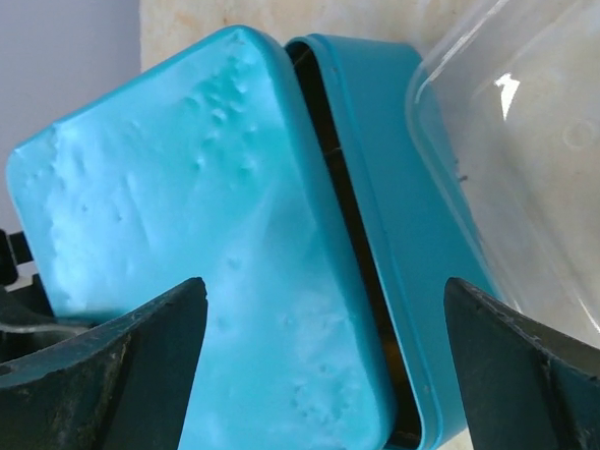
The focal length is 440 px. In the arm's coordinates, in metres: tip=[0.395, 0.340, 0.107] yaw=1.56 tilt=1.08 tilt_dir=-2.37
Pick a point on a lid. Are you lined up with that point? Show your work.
Lid: pixel (222, 213)
Spot straight below the gripper: (400, 268)
Error right in the picture ≈ -0.056 m
Error up in the picture ≈ 0.018 m
Picture right, in the arm's axes = (cos(yaw), sin(yaw)) = (cos(1.56), sin(1.56)) = (0.011, 1.000)
Picture up, in the arm's axes = (-sin(yaw), cos(yaw)) = (-1.000, 0.011)
Move = error right × picture right + error up × picture up = -0.056 × (0.011, 1.000) + 0.018 × (-1.000, 0.011) = (-0.019, -0.056) m
Target = tip + move = (0.395, 0.340) + (-0.019, -0.056) = (0.376, 0.284) m
Length of the move = √((-0.019)² + (-0.056)²) = 0.059 m
Lined up (within 0.02 m)? 0.059 ≥ 0.02, so no
